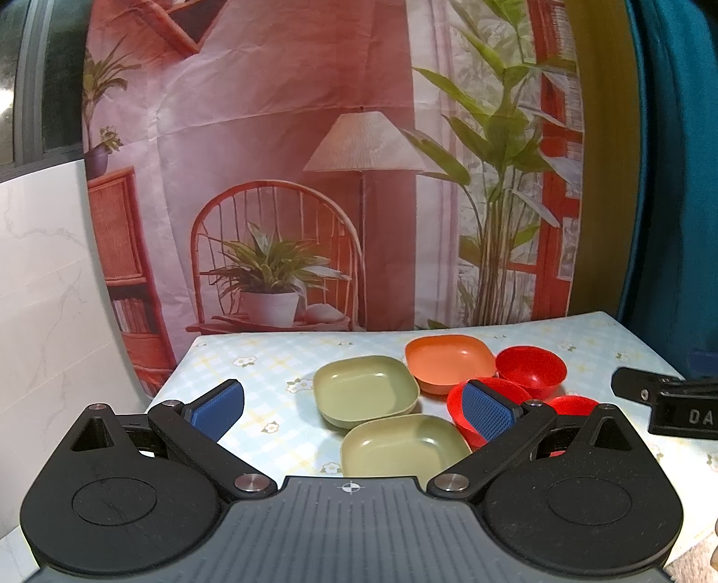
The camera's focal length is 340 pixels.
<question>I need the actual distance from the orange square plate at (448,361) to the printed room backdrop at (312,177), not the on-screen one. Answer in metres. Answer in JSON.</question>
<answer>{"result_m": 0.441}</answer>
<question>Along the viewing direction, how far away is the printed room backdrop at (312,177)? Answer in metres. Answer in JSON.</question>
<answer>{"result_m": 0.659}</answer>
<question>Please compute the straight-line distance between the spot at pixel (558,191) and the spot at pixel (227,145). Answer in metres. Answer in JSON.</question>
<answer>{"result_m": 0.721}</answer>
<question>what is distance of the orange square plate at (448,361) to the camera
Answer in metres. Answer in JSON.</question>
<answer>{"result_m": 0.569}</answer>
